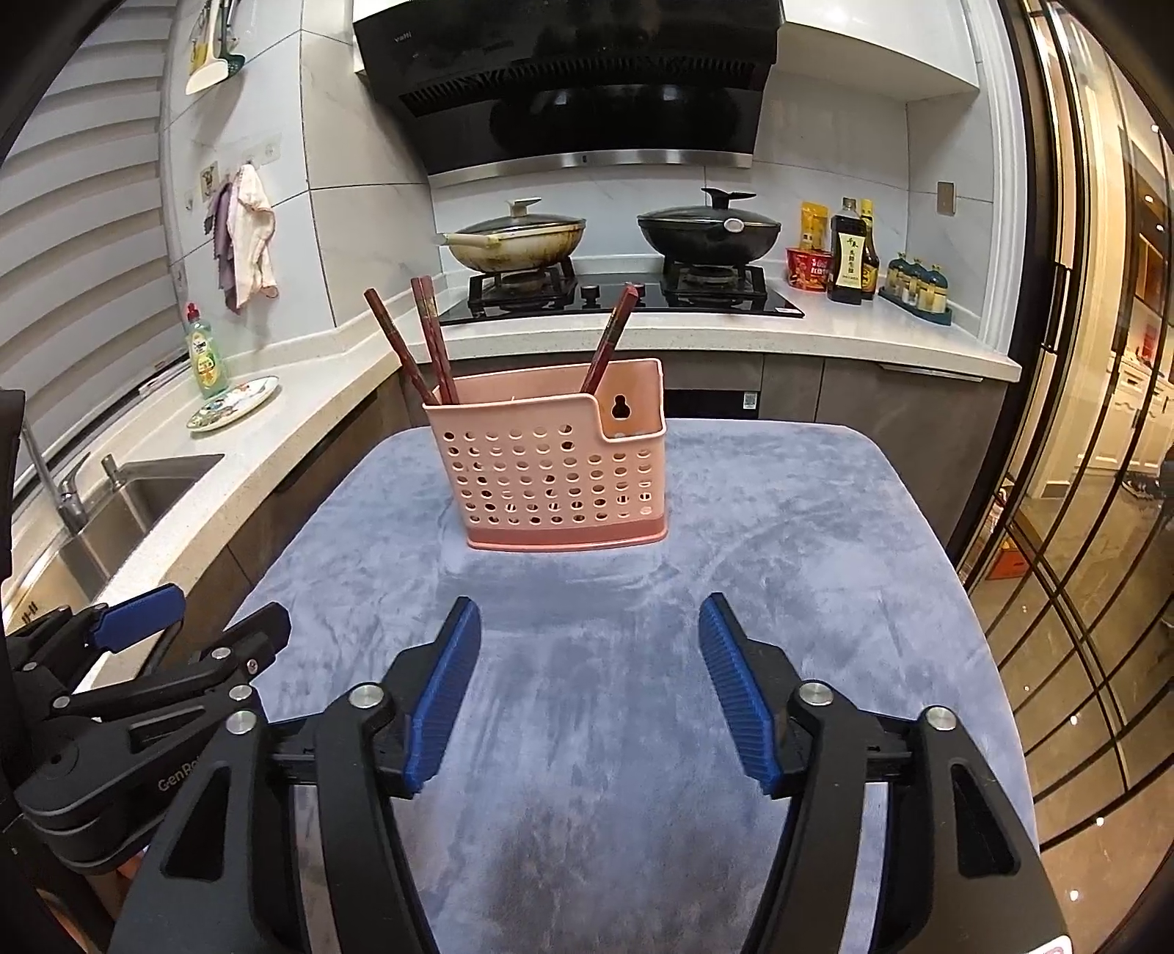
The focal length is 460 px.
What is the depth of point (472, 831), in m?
0.207
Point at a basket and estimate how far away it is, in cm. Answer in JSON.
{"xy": [548, 465], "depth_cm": 35.5}
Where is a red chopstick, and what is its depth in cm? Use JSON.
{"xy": [389, 323], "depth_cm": 29.9}
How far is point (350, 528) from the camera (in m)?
0.456
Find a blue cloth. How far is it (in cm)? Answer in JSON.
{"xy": [588, 813], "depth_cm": 21.5}
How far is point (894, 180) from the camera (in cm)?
89.2
